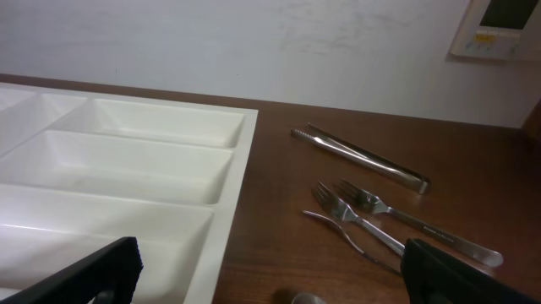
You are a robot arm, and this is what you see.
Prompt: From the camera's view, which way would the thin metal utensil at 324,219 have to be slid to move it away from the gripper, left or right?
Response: Right.

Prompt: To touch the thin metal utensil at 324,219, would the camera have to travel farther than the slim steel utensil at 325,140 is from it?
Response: No.

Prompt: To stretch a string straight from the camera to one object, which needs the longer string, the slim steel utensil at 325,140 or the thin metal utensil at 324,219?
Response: The slim steel utensil.

